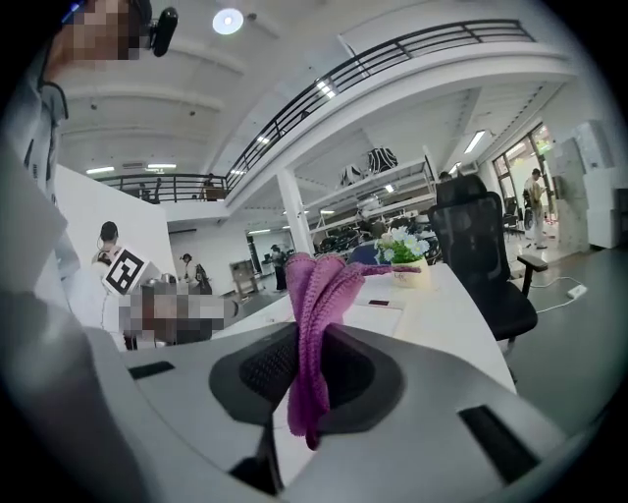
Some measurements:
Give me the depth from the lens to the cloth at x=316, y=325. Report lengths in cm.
From the viewpoint of this photo, the cloth at x=316, y=325 is 8.9 cm away.
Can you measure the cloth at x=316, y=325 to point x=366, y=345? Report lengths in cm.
The 3D distance between the cloth at x=316, y=325 and point x=366, y=345 comes to 3.4 cm.
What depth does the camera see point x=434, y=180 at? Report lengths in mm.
Relative to the camera, point x=434, y=180 sits at a depth of 1251 mm.
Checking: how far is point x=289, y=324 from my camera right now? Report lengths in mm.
The camera is separated from point x=289, y=324 by 93 mm.
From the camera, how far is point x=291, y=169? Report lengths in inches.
Seen from the camera, point x=291, y=169 lies at a depth of 97.5 in.
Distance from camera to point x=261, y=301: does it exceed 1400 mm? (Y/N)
Y
